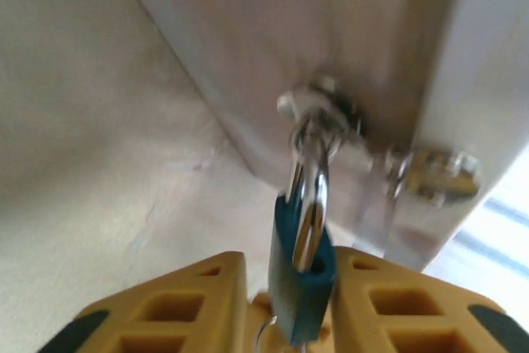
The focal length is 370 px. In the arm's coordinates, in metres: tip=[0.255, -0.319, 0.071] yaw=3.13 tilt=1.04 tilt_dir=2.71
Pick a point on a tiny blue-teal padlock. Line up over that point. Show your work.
Tiny blue-teal padlock: at (302, 280)
Spot straight below the gripper: (133, 172)
Offset right in the picture ~ -0.007 m (measured in the arm's xy plane; from this camera angle, the point appears right of the landing spot)
Offset up in the picture ~ 0.018 m (measured in the arm's xy plane; from this camera angle, the point appears below the landing spot)
Picture right, in the arm's axes = (cos(yaw), sin(yaw)) = (cos(3.13), sin(3.13)) = (-1.000, 0.012)
Picture up, in the arm's axes = (-sin(yaw), cos(yaw)) = (-0.012, -1.000)
Move = offset right * picture right + offset up * picture up = -0.007 * (-1.000, 0.012) + 0.018 * (-0.012, -1.000) = (0.007, -0.018) m
Target = tip + move = (0.255, -0.319) + (0.007, -0.018) = (0.262, -0.337) m
Distance to move = sqrt(0.007**2 + (-0.018)**2) = 0.019 m
Lined up to begin with (within 0.02 m)? 0.019 < 0.02, so yes
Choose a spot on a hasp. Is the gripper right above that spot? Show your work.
Hasp: at (322, 108)
Spot straight below the gripper: (133, 172)
Offset right in the picture ~ 0.020 m
Offset up in the picture ~ 0.037 m
Picture right, in the arm's axes = (cos(yaw), sin(yaw)) = (cos(3.13), sin(3.13)) = (-1.000, 0.012)
Picture up, in the arm's axes = (-sin(yaw), cos(yaw)) = (-0.012, -1.000)
Move = offset right * picture right + offset up * picture up = 0.020 * (-1.000, 0.012) + 0.037 * (-0.012, -1.000) = (-0.020, -0.037) m
Target = tip + move = (0.255, -0.319) + (-0.020, -0.037) = (0.235, -0.356) m
Distance to move = sqrt((-0.020)**2 + (-0.037)**2) = 0.042 m
Lined up (within 0.02 m)? 0.042 >= 0.02, so no
